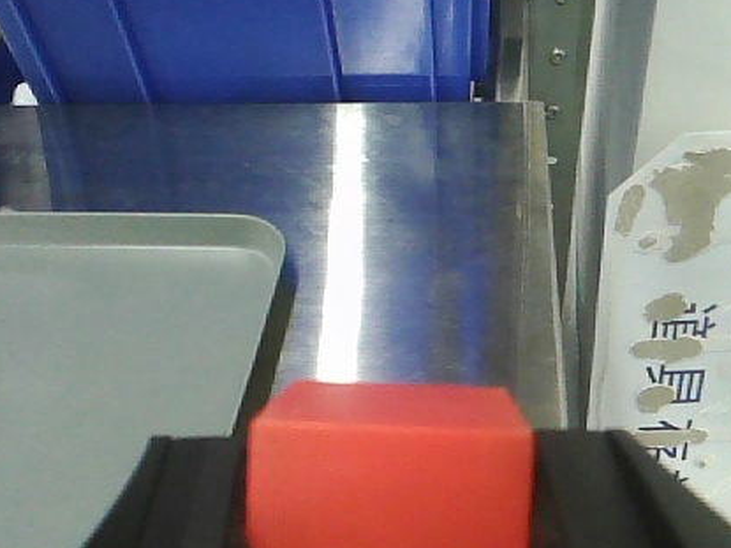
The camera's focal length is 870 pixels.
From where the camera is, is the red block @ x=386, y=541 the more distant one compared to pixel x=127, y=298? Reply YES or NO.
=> NO
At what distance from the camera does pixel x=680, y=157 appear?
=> 80.1 centimetres
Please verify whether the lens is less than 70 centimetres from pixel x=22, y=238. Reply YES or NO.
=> YES
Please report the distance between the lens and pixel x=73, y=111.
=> 59.9 centimetres
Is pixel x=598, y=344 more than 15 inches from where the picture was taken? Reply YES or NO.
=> YES
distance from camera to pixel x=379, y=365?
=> 39.2 centimetres
